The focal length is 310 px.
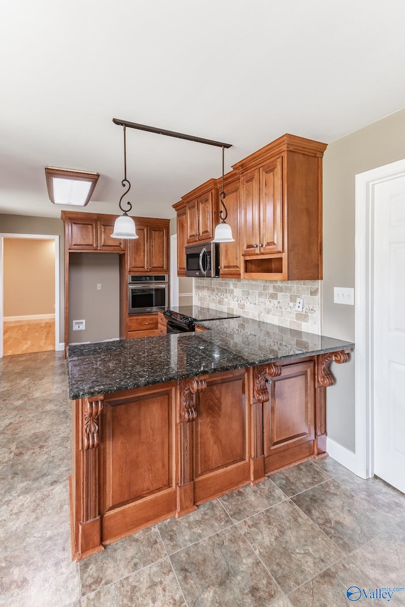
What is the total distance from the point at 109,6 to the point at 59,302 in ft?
16.8

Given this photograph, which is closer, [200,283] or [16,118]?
[16,118]

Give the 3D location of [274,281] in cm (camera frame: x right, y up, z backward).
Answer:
(70, 22, -301)

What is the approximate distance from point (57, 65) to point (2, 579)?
245 cm

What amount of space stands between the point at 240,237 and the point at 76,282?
3.94m

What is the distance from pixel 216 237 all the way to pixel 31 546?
2.17m

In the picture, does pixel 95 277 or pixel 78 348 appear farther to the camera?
pixel 95 277

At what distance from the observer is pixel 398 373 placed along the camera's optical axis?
6.68 feet

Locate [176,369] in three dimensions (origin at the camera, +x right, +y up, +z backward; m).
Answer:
(-0.14, -0.35, -1.64)

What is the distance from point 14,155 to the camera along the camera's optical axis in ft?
8.43

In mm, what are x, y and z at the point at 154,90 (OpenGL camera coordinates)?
(-258, 1147, -1658)

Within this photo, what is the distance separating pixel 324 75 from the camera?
1540mm

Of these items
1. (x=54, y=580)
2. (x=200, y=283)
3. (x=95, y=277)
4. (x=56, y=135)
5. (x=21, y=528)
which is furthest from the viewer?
(x=95, y=277)

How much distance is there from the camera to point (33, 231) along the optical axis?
541 cm

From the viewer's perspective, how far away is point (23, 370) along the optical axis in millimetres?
4582

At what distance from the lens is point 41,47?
1.36 meters

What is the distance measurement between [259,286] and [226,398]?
1.51 m

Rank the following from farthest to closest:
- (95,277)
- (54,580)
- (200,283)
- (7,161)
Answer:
1. (95,277)
2. (200,283)
3. (7,161)
4. (54,580)

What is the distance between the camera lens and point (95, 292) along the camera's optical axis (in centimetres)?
588

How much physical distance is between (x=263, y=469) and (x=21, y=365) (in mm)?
4224

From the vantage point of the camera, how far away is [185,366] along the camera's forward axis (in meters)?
1.69

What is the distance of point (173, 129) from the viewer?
211cm
